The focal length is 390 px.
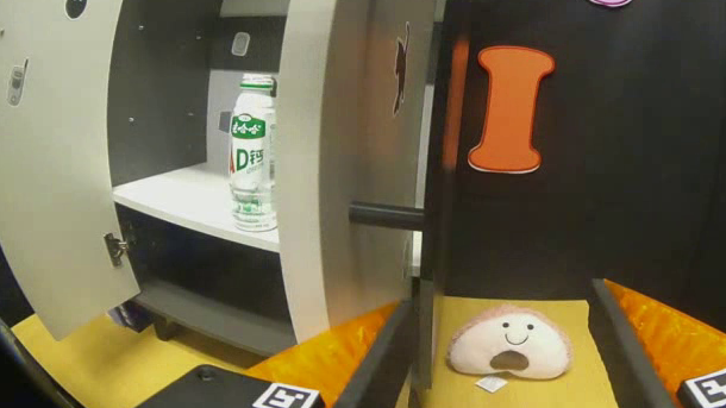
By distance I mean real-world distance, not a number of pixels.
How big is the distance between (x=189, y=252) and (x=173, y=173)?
0.201m

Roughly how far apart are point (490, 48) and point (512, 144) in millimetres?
232

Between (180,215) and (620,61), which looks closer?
(180,215)

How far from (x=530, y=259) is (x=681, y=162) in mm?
447

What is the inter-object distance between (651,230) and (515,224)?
340mm

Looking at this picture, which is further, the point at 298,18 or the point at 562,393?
the point at 562,393

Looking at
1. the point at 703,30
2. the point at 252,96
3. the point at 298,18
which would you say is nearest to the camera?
the point at 298,18

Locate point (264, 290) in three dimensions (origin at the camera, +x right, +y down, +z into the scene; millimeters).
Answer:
(-189, 182, 665)

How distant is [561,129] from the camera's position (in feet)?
2.261

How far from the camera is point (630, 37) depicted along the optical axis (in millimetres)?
581

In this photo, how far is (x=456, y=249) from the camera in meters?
0.830

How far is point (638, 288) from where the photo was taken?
0.751 meters

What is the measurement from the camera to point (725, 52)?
50.5 cm

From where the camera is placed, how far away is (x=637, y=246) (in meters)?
0.719

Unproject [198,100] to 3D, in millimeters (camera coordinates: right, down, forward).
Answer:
(-360, -213, 712)

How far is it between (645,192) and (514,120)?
0.369 meters

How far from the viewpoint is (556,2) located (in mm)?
609

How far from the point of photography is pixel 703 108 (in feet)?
1.865

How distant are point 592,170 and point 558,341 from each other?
427 millimetres

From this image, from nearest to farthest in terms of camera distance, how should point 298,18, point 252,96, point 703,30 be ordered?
1. point 298,18
2. point 252,96
3. point 703,30

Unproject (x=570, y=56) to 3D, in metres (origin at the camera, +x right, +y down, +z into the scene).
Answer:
(0.419, -0.345, 0.636)

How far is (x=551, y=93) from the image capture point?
0.672m

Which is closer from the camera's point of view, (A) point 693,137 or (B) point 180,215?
(B) point 180,215
